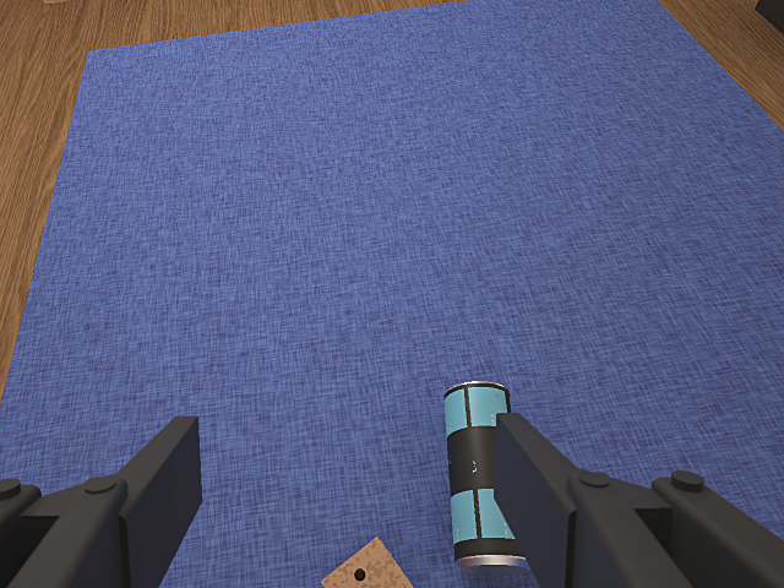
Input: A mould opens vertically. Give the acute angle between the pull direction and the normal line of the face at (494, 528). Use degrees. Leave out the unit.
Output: 3
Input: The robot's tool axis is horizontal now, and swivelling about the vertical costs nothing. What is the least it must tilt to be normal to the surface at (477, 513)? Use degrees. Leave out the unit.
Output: 63
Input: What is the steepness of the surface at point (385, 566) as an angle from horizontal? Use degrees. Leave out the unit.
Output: 0
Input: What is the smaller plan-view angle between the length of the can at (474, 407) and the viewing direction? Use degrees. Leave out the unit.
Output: 0
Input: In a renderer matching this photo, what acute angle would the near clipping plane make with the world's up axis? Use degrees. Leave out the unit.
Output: 55
